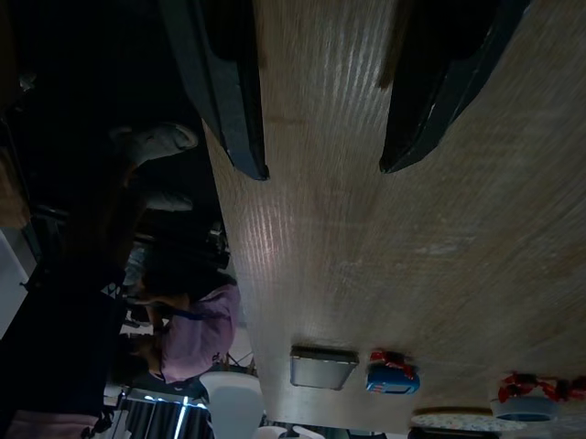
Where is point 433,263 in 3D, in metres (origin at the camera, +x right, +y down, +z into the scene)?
(0.081, 0.022, 0.209)

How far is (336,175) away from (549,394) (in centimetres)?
45.1

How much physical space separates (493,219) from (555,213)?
25 mm

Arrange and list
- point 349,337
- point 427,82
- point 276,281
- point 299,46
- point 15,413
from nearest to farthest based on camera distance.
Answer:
point 427,82 < point 299,46 < point 276,281 < point 349,337 < point 15,413

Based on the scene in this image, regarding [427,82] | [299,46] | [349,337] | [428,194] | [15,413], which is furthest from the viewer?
[15,413]

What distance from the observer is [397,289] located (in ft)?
0.801

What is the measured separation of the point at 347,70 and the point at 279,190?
67mm

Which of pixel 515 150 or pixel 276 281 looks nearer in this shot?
pixel 515 150

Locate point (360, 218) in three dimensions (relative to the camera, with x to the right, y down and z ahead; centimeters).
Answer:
(3.3, -0.4, 17.9)

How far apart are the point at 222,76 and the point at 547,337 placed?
1.090 feet

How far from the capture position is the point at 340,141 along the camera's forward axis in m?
0.138

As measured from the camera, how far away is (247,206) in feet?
0.598

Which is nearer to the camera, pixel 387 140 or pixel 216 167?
pixel 387 140

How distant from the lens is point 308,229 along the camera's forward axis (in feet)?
0.630

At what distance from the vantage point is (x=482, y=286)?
226mm

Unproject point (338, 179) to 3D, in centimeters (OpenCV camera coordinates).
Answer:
(2.0, -2.0, 15.6)

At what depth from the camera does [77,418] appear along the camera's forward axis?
802 mm

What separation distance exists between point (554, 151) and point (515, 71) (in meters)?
0.040

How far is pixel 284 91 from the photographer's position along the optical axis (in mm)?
122

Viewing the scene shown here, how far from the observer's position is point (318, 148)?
14.2 centimetres

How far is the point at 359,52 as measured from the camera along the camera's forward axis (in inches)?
4.26

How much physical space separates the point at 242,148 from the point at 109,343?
37.34 inches

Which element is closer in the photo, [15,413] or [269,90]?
[269,90]
